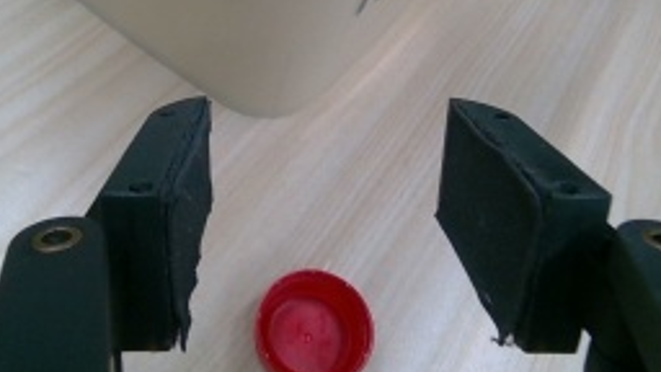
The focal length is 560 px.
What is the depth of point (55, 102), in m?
0.199
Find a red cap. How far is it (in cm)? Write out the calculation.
Location: (313, 324)
Edges: (262, 307), (364, 358)
Size in the image = √((364 − 262)² + (358 − 307)²) = 114 px
Actual size ≈ 3.2 cm
Depth = focal length × actual size / size in the image = 560 × 3.2 / 114 = 15.7 cm
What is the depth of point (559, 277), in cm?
7.5
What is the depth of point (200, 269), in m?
0.173
